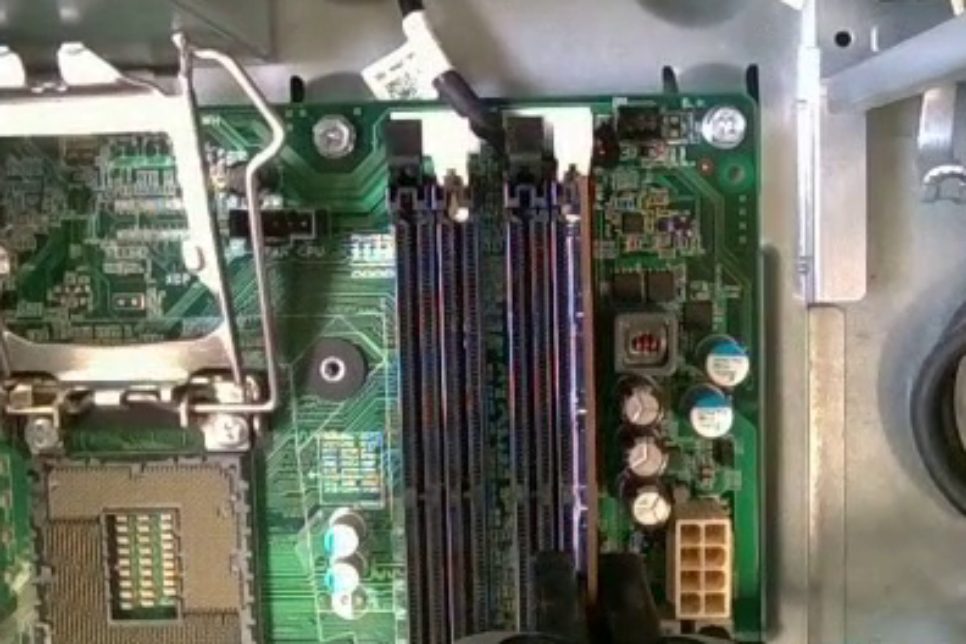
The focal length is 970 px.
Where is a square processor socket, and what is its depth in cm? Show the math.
Position in the image: (142, 540)
Edge pixels: (43, 569), (250, 562)
Size in pixels = sqrt((250 - 43)^2 + (569 - 562)^2) = 207 px
Physical size ≈ 4.0 cm
Depth = focal length * physical size / size in pixels = 970 * 4.0 / 207 = 18.7 cm
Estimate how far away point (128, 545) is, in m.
0.183
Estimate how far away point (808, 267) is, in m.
0.187
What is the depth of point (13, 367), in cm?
17.6
